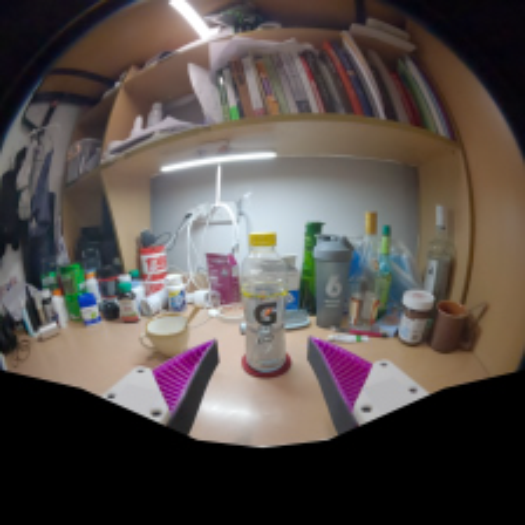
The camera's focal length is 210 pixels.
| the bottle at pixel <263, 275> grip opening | 5.8cm. |
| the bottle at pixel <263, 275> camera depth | 26.3cm. |
